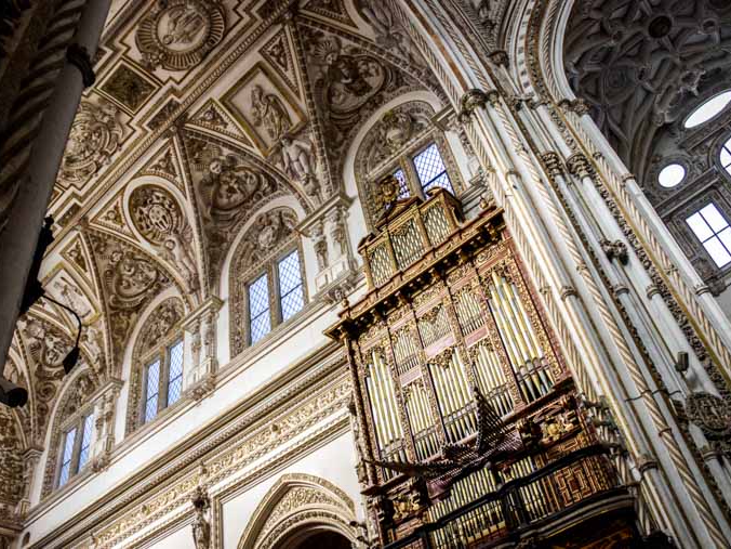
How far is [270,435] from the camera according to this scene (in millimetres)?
11298

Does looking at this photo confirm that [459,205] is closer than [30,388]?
Yes

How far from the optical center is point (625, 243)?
7.66 m

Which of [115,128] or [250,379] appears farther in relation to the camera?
[115,128]

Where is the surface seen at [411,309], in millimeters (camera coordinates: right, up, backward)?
(681, -514, -9483)

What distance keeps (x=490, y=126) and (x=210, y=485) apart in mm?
8064

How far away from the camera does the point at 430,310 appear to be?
30.2 ft

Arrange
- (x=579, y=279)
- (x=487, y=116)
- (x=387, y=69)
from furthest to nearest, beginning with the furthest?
(x=387, y=69)
(x=487, y=116)
(x=579, y=279)

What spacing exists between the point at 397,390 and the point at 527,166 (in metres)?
3.51

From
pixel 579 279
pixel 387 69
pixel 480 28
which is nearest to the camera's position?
pixel 579 279

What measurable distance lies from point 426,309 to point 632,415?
367cm

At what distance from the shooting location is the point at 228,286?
15238 millimetres

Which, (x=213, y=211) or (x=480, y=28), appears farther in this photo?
(x=213, y=211)

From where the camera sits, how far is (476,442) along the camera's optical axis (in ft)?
24.3

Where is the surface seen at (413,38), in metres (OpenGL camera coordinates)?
(0.86, 4.25, -11.50)

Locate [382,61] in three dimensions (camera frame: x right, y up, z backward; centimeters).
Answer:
(35, 442, -1325)

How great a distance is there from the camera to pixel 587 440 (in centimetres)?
667

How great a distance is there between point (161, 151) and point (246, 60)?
3.17 meters

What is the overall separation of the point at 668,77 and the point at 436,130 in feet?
16.9

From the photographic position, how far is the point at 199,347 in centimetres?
1470

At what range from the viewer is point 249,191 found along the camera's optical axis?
51.4 ft

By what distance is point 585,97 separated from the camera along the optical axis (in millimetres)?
12898

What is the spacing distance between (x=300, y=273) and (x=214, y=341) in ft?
8.60
